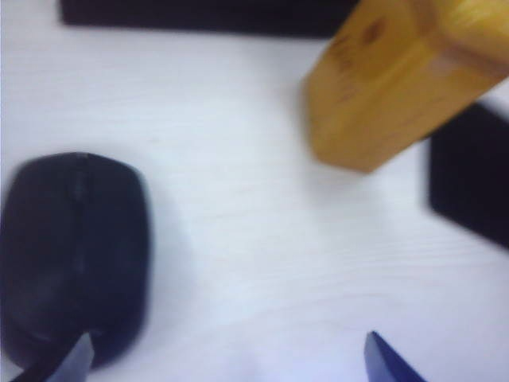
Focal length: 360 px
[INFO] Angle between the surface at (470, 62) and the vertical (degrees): 0°
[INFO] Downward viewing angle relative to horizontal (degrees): 57°
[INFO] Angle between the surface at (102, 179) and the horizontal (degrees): 20°
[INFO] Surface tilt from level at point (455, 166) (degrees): 1°
